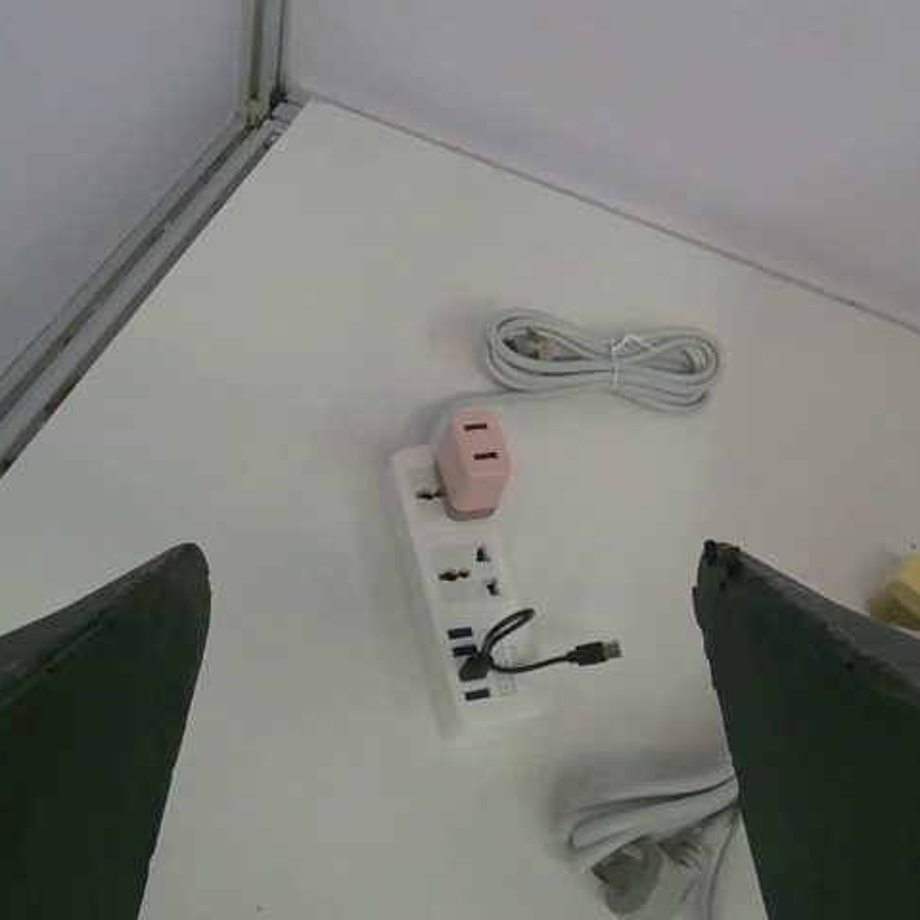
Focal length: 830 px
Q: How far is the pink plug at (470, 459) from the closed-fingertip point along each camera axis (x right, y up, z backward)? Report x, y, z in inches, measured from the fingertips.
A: (0.3, 0.8, -10.3)
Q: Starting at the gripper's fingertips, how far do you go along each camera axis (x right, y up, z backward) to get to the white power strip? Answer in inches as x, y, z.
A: (-0.1, -1.2, -10.9)
